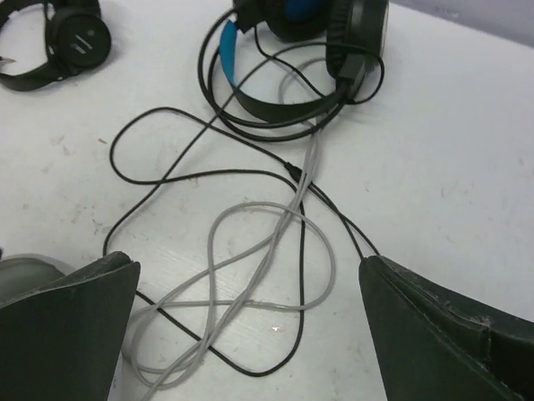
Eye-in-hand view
> Someone who gets it wrong says the black-and-blue headphones is on which side of the gripper in the camera view, right or left?
left
> From the camera's point of view, which way should the gripper move to reach the black-and-blue headphones, right or left?
right
